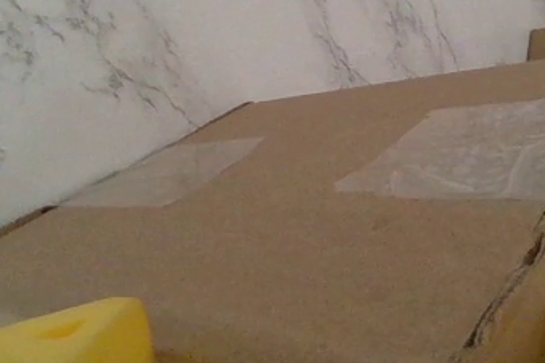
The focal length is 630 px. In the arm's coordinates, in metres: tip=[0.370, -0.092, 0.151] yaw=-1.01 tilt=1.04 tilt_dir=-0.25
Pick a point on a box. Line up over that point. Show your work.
Box: pixel (359, 267)
Where the gripper would land: (357, 333)
Offset right in the picture ≈ 0.001 m
Offset up in the picture ≈ 0.010 m
Picture right, in the arm's axes = (cos(yaw), sin(yaw)) = (cos(-1.01), sin(-1.01)) = (0.532, -0.847)
Picture up, in the arm's axes = (-sin(yaw), cos(yaw)) = (0.847, 0.532)
Move = offset right · picture right + offset up · picture up = 0.001 · (0.532, -0.847) + 0.010 · (0.847, 0.532) = (0.009, 0.004) m
Target = tip + move = (0.370, -0.092) + (0.009, 0.004) = (0.379, -0.088) m
Length of the move = √(0.009² + 0.004²) = 0.010 m
Already lined up (within 0.02 m)? 0.010 < 0.02, so yes
